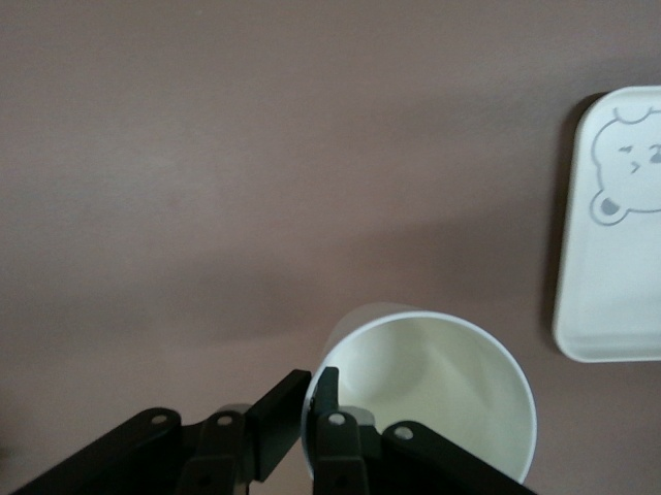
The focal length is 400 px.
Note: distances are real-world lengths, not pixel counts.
The distance from the spot at x=193, y=204 to the spot at x=140, y=112 is 78 mm.
The distance from the camera to the spot at x=140, y=112 comes out to 302 mm.
The spot at x=560, y=384 lies at roughly 362 mm from the camera.
Looking through the camera, the spot at x=556, y=329 is about 344 mm away.
